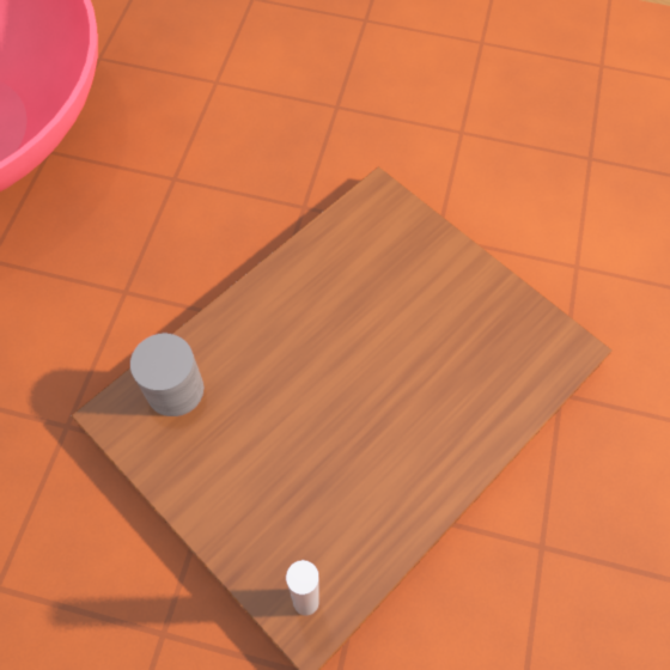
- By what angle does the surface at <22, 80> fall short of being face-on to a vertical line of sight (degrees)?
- 33 deg.
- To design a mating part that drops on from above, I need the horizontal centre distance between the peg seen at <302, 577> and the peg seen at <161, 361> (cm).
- 8.9 centimetres.
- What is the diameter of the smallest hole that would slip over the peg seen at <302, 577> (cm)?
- 0.8 centimetres.
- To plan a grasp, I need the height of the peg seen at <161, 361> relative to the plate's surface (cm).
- 2.5 centimetres.
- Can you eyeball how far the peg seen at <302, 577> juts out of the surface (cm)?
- 5.4 centimetres.
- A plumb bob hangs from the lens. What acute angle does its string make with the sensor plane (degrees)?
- 64 deg.
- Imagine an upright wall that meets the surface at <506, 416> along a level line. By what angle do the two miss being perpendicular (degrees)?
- 0 deg.
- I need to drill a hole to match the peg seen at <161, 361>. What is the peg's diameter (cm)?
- 2.1 centimetres.
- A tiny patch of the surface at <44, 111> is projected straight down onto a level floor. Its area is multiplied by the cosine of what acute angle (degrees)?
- 36 deg.
